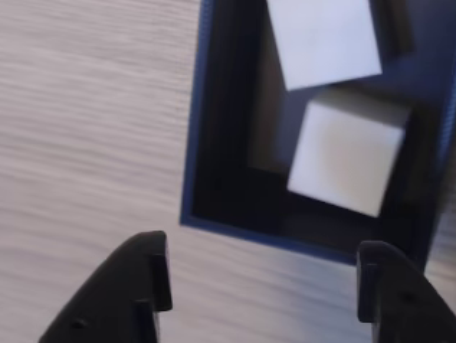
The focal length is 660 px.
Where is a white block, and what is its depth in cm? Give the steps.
Position in the image: (353, 133)
Edge pixels: (330, 202), (363, 96)
Size in pixels = √((363 - 330)² + (202 - 96)²) = 111 px
Actual size ≈ 2.9 cm
Depth = focal length × actual size / size in pixels = 660 × 2.9 / 111 = 17.2 cm
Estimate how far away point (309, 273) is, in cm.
19.2
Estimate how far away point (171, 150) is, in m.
0.196
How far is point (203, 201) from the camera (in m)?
0.174
